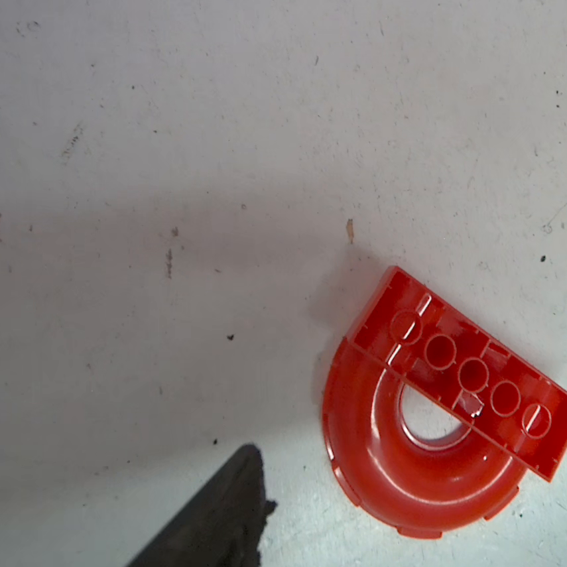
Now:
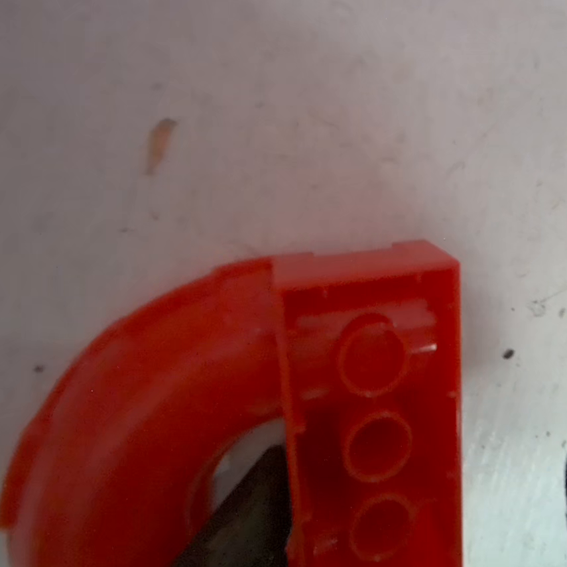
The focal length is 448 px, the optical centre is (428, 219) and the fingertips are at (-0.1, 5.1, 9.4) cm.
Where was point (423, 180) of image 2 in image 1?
[458, 194]
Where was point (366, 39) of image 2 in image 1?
[407, 148]
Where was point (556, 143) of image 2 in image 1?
[514, 144]
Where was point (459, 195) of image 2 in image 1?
[478, 193]
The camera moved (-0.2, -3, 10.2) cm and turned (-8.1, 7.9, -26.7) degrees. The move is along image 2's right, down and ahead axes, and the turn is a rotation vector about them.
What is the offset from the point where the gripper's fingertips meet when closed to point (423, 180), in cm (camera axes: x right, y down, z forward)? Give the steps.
In image 1: (458, 194)
Lens distortion: small
Corrected for the turn = (458, 194) rotated by (8.1, -7.9, 26.7) degrees = (421, 134)
Disparity in y = 134 - 180 = -46 px
Pixels from centre = 134 - 219 = -85 px
Depth = (focal length × move down - pixels from centre × move ahead) / disparity = (448 × (-3) - (-85) × 10.2) / (-46) = (-1344 - (-867)) / (-46) = -477 / (-46) = 10.4 cm
Right of the camera = (x - centre x) × depth / focal length = (423 - 428) × 10.4 / 448 = -0.1 cm
Down from the camera = (y - centre y) × depth / focal length = (180 - 219) × 10.4 / 448 = -0.9 cm
From the fingertips = (right, down, depth) - fingertips = (-0.1, -0.9, 10.4) - (-0.1, 5.1, 9.4) = (0.0, -6.0, 1.0) cm
Between the fingers? no
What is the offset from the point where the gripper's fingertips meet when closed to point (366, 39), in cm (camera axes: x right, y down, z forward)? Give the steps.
In image 1: (407, 148)
Lens distortion: small, but non-square pixels can throw off triangulation
Depth ≈ 9.2 cm
Right of the camera ≈ -1.3 cm
Down from the camera ≈ -3.5 cm
From the fingertips = (right, down, depth) - fingertips = (-1.3, -3.5, 9.2) - (-0.1, 5.1, 9.4) = (-1.2, -8.6, -0.2) cm
Between the fingers? no
